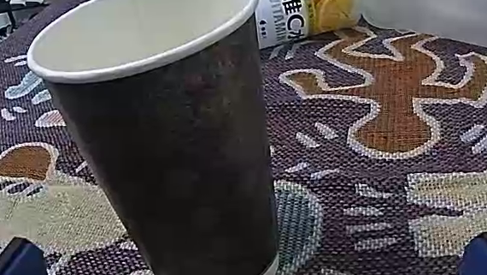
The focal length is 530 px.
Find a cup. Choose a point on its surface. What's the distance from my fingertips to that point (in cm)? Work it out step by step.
Where the fingertips would meet: pixel (255, 231), depth ~ 12.9 cm
Cup: pixel (173, 134), depth ~ 17.0 cm
Ahead = object depth - fingertip depth = 17.0 - 12.9 = 4.1 cm
Right of the fingertips ~ -2.6 cm
Down from the fingertips ~ -2.1 cm
Distance = sqrt(ahead**2 + right**2 + down**2) = sqrt(4.1**2 + (-2.6)**2 + (-2.1)**2) = 5.3 cm
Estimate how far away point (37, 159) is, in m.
0.37
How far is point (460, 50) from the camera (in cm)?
40.0
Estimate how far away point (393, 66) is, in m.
0.40
